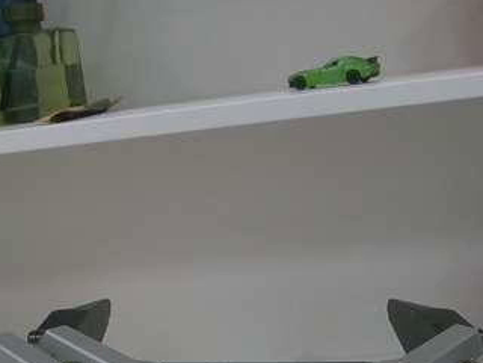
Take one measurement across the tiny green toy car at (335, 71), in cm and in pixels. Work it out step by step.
Actual size ≈ 8.1 cm
Opposite edges: (289, 78), (380, 66)
Size in the image = √((380 - 289)² + (78 - 66)²) = 92 px
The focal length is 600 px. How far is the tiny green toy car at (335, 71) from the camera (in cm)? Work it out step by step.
Depth = focal length · actual size / size in the image = 600 · 8.1 / 92 = 52.8 cm
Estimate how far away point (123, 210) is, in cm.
73.8
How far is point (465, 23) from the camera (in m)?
0.66
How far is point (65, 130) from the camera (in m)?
0.48
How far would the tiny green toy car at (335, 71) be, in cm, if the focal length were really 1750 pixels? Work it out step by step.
Depth = focal length · actual size / size in the image = 1750 · 8.1 / 92 = 154.1 cm
